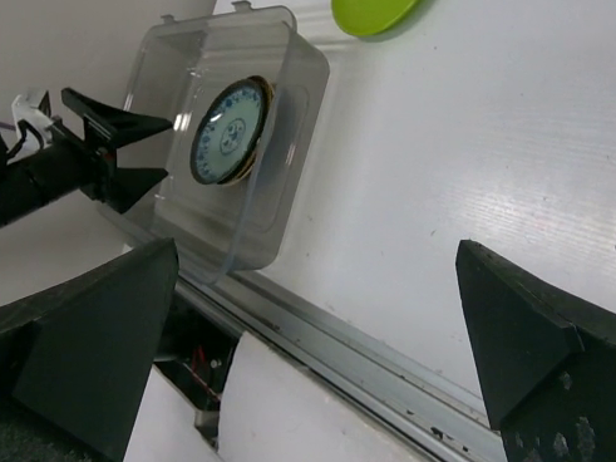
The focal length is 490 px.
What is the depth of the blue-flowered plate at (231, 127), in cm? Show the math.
Real size ≈ 14.2 cm
Edges: (211, 184), (246, 79)
Size in the image = √((246 - 211)² + (184 - 79)²) = 111 px
Distance from the camera = focal length · real size / size in the image = 490 · 14.2 / 111 = 62.7 cm
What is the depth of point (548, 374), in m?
0.086
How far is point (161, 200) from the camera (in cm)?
81.9
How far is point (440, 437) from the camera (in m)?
0.397
